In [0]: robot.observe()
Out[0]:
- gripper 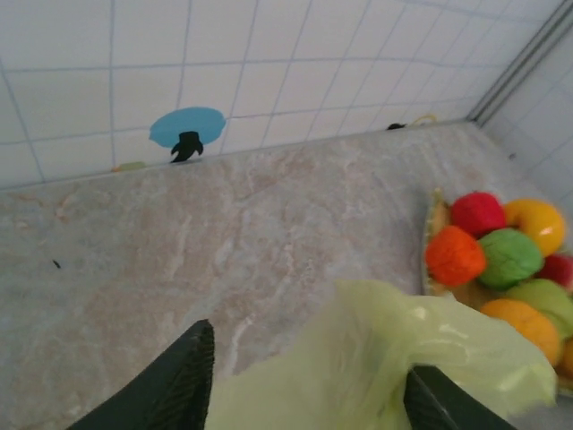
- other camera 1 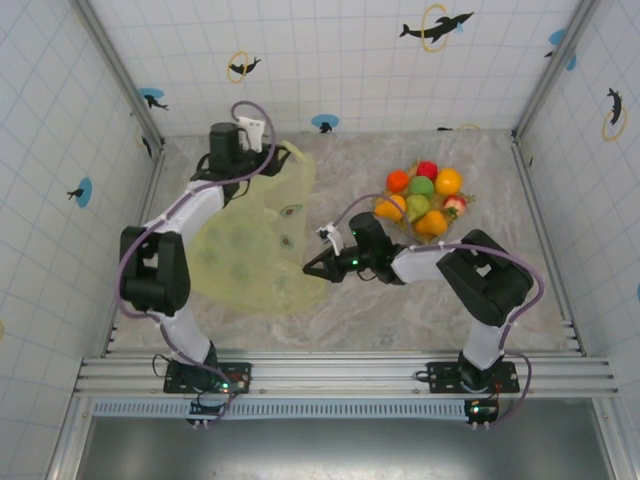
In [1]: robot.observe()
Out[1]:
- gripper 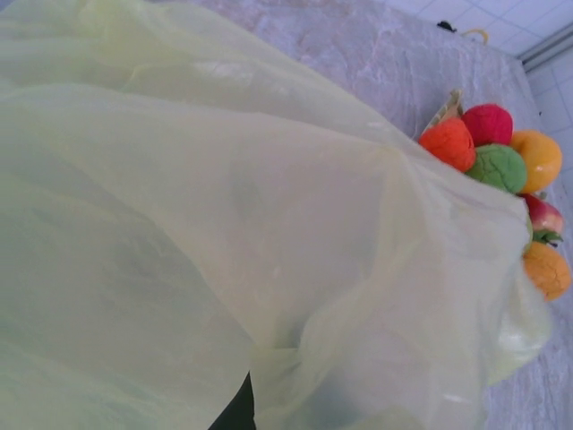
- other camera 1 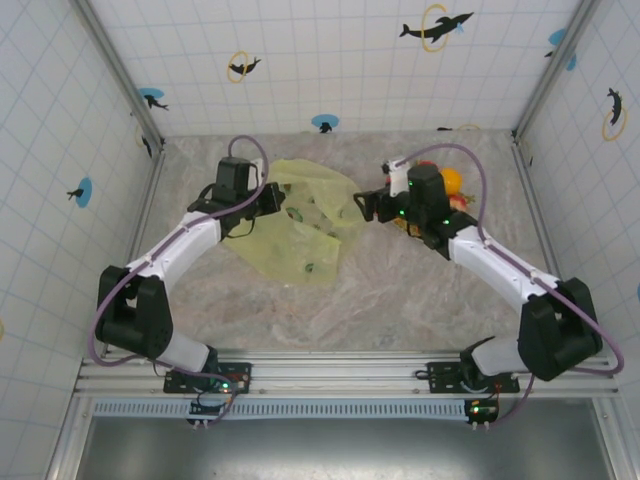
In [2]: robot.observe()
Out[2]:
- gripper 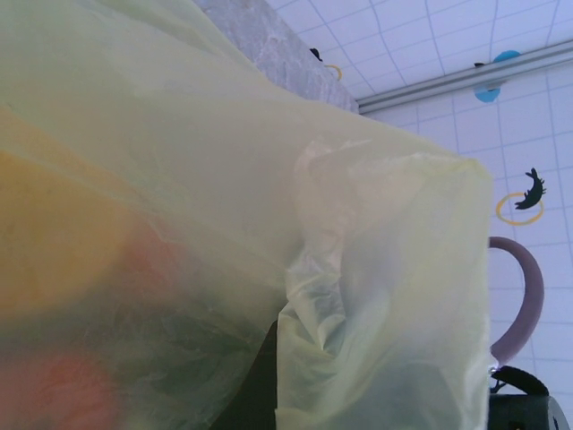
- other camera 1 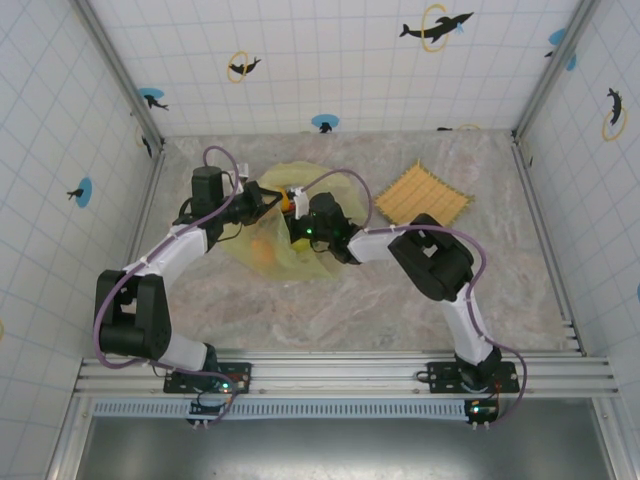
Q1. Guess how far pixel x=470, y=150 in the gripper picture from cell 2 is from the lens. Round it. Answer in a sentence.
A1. Looking through the camera, pixel x=470, y=150 in the gripper picture from cell 2 is about 75 cm away.

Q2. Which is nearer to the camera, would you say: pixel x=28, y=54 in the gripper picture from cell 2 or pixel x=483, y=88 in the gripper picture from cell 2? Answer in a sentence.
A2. Checking pixel x=28, y=54 in the gripper picture from cell 2 against pixel x=483, y=88 in the gripper picture from cell 2, the one with less depth is pixel x=28, y=54 in the gripper picture from cell 2.

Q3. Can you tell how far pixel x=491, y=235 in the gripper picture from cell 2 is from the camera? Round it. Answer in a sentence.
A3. The estimated depth of pixel x=491, y=235 in the gripper picture from cell 2 from the camera is 71 cm.

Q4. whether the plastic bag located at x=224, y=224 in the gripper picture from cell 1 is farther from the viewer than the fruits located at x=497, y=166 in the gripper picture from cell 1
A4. No

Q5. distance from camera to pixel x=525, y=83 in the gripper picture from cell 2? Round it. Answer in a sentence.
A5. Measured from the camera, pixel x=525, y=83 in the gripper picture from cell 2 is 70 cm away.

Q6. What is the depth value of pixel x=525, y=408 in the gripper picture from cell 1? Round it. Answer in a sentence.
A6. Pixel x=525, y=408 in the gripper picture from cell 1 sits 39 cm from the camera.

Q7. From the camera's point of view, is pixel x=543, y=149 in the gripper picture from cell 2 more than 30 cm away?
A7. Yes

